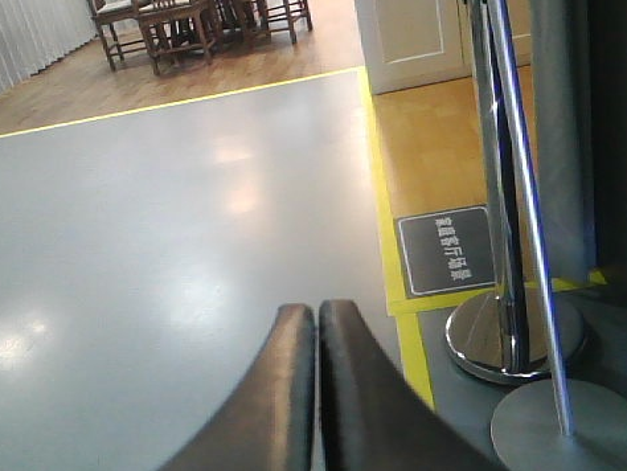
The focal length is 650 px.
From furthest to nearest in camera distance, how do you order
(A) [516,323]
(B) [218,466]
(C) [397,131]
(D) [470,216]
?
(C) [397,131] → (D) [470,216] → (A) [516,323] → (B) [218,466]

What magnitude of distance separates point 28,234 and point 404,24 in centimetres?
187.7

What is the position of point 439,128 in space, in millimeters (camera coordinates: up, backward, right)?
(416, -2529, 492)

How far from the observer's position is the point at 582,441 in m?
1.29

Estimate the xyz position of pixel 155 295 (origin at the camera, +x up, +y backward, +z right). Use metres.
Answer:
(-0.188, -2.078, -0.497)

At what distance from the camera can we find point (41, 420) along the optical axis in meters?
1.66

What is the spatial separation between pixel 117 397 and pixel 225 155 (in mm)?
1311

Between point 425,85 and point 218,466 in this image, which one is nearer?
point 218,466

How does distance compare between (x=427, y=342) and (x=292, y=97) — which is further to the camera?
(x=292, y=97)

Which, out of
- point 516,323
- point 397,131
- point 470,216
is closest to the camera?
point 516,323

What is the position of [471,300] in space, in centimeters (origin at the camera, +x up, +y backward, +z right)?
(-16.4, -166.4, 39.6)

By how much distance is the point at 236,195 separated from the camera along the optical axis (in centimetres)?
234.3

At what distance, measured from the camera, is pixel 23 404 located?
1.73 meters

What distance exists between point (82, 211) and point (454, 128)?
1.60 metres

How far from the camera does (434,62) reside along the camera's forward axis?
3.04 metres

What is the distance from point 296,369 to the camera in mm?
93

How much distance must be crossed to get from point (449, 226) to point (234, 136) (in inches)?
54.33

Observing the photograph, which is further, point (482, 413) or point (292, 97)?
point (292, 97)

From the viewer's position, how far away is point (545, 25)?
1.25 m

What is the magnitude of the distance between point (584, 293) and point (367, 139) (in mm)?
1241

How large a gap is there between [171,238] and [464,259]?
116.5 centimetres

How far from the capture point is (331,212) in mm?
2065

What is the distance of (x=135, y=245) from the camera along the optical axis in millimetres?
2421
